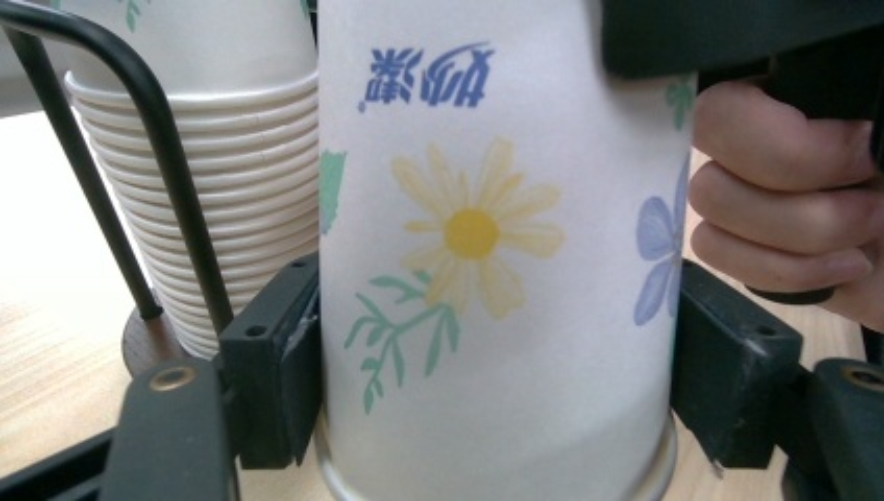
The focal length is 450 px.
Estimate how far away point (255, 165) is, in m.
0.130
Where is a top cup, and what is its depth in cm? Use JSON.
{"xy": [222, 46], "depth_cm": 11.4}
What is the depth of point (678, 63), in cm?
4.4
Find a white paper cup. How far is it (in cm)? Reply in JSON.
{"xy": [505, 163], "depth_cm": 4.6}
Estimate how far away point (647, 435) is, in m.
0.060
